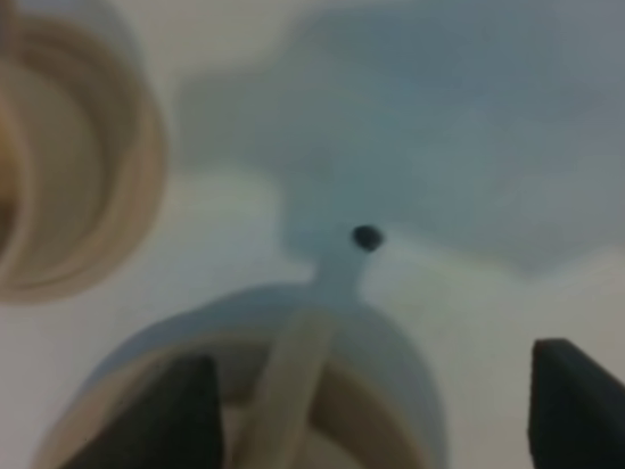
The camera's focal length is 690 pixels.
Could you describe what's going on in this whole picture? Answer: This is a blurry close-up of a pale surface with a small dark spot near the middle and bluish-grey shadows across it. Rounded beige objects sit at the upper left and along the bottom, the lower one with a pale bar across it. Dark, out-of-focus shapes poke in at the bottom, probably the gripper's fingers.
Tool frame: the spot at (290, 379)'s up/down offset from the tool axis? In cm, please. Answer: You need 3.0 centimeters down.
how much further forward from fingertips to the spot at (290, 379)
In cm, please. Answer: 3.9 centimeters forward.
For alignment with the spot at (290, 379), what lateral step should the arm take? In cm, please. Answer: 1.4 centimeters left, roughly.
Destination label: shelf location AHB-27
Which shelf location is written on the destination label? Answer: The shelf location on the label is AHB-27.
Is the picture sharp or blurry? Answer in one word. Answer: Blurry
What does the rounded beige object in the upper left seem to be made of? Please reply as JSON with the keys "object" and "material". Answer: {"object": "rounded beige object", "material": "possibly plastic or wood; too blurry to be sure"}
